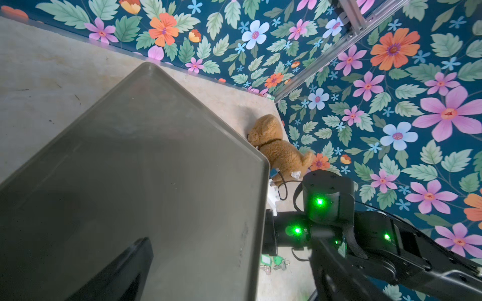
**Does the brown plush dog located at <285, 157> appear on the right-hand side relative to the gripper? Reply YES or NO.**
YES.

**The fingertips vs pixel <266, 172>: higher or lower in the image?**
Lower.

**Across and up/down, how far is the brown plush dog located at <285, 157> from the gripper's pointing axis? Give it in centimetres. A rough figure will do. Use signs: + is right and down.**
[15, 15]

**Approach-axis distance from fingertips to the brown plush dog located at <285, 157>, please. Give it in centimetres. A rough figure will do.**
37

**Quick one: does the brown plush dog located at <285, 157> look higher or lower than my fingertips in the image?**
Higher.

